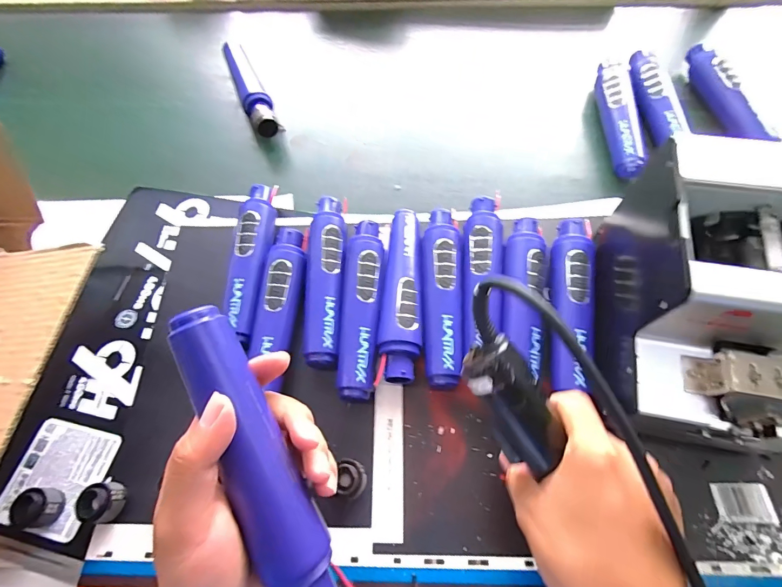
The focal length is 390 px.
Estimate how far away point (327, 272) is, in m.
0.37
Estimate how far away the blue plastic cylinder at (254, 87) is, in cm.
54.0
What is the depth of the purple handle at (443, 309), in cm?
37.3
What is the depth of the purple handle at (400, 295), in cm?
37.8
